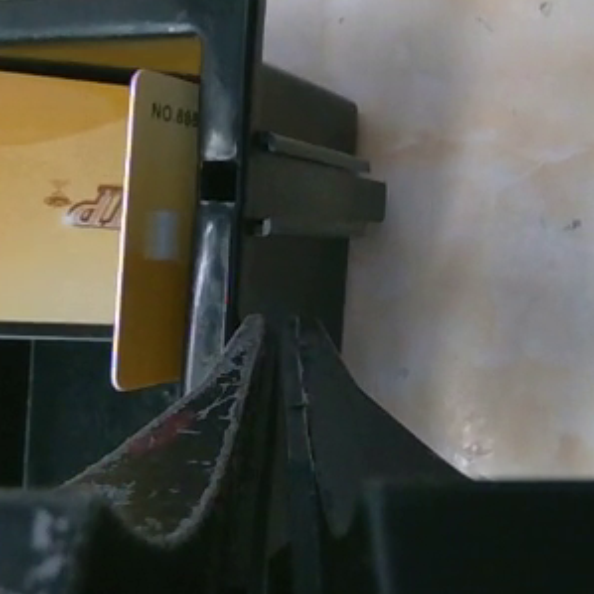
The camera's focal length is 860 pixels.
**Question:** Suppose the picture is shown in a mirror. Does the golden-tan card at <153, 277> then appear on the right?
**Answer:** Yes.

**Question:** Would taping a card over the left half of the image leave the golden-tan card at <153, 277> mostly uncovered?
**Answer:** No.

